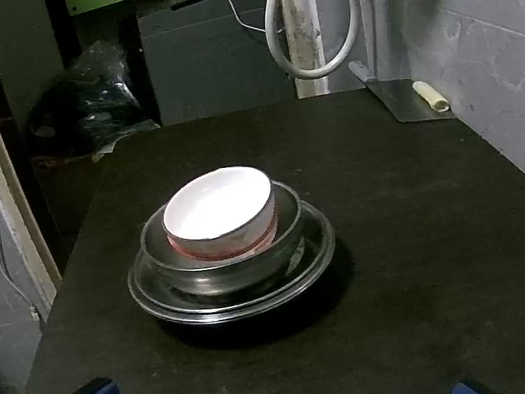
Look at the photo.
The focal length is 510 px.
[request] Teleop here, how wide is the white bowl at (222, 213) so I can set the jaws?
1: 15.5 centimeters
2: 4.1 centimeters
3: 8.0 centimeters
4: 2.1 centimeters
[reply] 3
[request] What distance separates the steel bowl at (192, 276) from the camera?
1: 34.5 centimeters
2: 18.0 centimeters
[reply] 1
